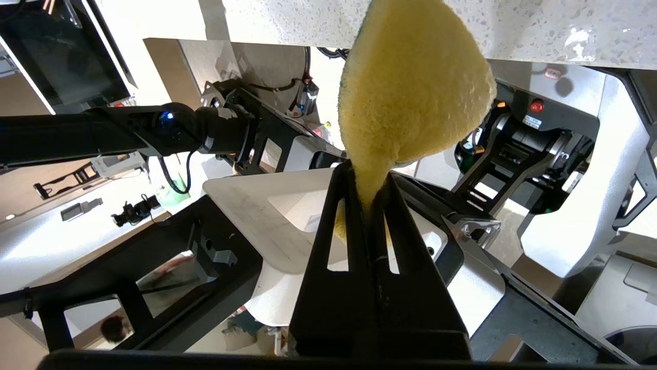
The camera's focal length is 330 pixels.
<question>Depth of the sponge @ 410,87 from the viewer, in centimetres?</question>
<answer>10.6cm.</answer>
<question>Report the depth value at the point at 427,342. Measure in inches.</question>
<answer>2.7in.</answer>
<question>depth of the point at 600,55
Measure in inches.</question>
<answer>7.2in.</answer>
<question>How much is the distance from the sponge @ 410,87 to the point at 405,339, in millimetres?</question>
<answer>74mm.</answer>
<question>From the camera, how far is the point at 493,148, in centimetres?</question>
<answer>91.3cm.</answer>
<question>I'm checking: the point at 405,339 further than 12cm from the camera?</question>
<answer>No.</answer>
